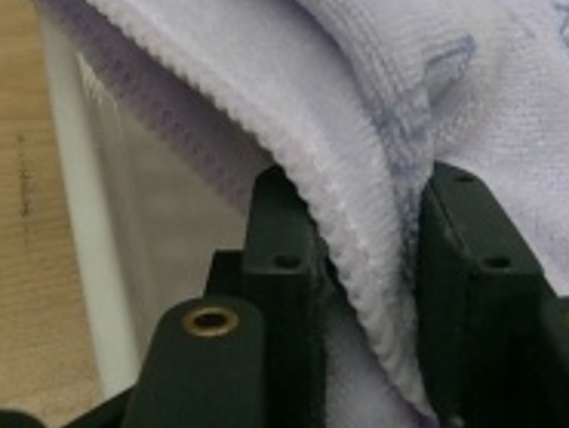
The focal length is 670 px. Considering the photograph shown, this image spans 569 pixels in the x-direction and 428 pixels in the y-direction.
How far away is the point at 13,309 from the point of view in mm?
180

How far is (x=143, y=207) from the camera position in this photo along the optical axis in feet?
0.643

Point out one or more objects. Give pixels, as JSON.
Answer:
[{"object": "basket wall", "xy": [103, 210]}]

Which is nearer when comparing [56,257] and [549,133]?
[549,133]

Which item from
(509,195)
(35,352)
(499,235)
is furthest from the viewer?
(35,352)

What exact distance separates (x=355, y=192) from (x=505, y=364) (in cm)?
2.9

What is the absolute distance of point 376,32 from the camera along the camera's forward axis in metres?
0.089

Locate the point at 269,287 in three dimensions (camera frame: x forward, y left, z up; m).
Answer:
(0.076, 0.002, -0.008)

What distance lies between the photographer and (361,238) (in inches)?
3.51

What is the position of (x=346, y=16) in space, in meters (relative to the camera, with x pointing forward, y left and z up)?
(0.089, -0.008, 0.027)

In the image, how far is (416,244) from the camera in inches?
3.78

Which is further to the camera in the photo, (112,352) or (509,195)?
(509,195)

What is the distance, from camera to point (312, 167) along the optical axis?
88mm

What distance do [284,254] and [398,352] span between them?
2.5 cm

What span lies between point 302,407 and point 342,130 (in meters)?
0.036

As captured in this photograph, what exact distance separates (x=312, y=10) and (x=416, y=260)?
1.51 inches

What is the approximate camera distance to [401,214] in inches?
3.74

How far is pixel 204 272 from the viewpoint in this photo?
0.189m
